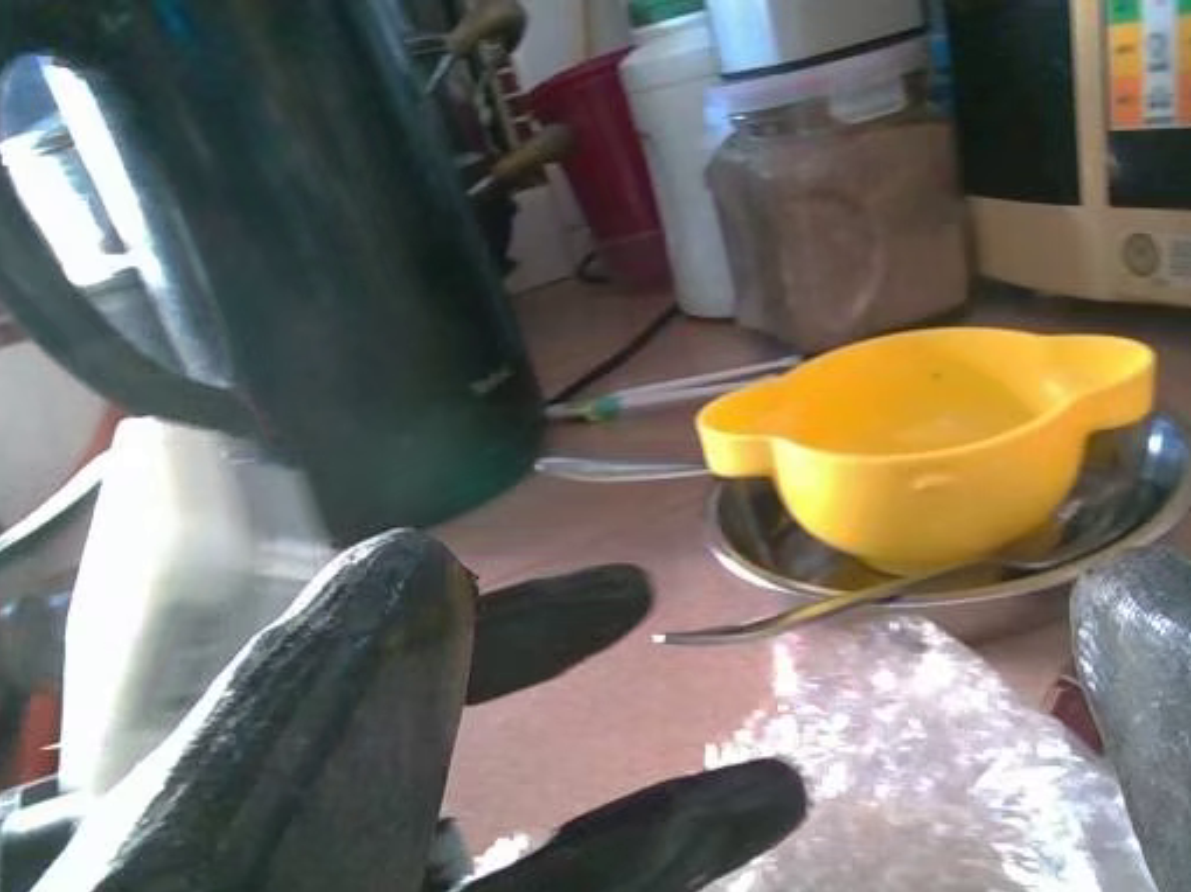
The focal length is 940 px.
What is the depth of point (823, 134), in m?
0.445
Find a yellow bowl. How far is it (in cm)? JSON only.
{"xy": [867, 421], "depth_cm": 34.4}
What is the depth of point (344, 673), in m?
0.070
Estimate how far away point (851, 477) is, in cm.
26.7
